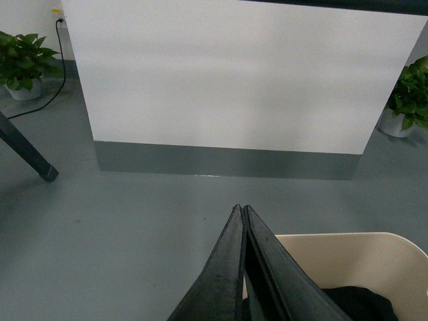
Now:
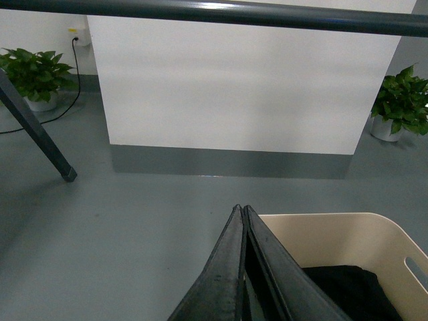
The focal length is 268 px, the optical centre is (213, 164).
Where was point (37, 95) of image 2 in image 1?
[17, 83]
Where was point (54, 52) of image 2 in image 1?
[36, 35]
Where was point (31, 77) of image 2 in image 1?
[10, 63]
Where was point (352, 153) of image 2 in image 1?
[361, 152]
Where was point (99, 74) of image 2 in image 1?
[77, 61]
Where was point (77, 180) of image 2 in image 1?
[58, 179]
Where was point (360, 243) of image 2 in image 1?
[373, 264]
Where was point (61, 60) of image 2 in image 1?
[44, 44]
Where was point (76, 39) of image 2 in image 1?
[61, 20]
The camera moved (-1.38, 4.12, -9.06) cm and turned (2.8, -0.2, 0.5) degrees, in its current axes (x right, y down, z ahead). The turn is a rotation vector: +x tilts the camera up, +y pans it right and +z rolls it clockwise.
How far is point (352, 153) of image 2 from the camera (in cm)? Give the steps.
Same point in image 1: (361, 152)
Lens distortion: small
Corrected for the turn = (361, 152) rotated by (-2.8, 0.2, -0.5) degrees = (362, 164)
Parallax in y = 164 − 153 = 11 px
Pixels from centre = 164 − 164 = 0 px
Depth = (focal length × move down − pixels from centre × move ahead) / parallax = (268 × 4.12 − 0 × (-9.06)) / 11 = (1104.16 − 0) / 11 = 1104.16 / 11 = 100.4 cm
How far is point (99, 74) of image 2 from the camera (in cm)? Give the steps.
Same point in image 1: (77, 61)
Lens distortion: small
Corrected for the turn = (77, 61) rotated by (-2.8, 0.2, -0.5) degrees = (80, 77)
Parallax in x = 80 − 99 = -19 px
Pixels from centre = 80 − 213 = -133 px
Depth = (focal length × move right − pixels from centre × move ahead) / parallax = (268 × (-1.38) − (-133) × (-9.06)) / (-19) = (-369.84 − 1204.98) / (-19) = -1574.82 / (-19) = 82.9 cm
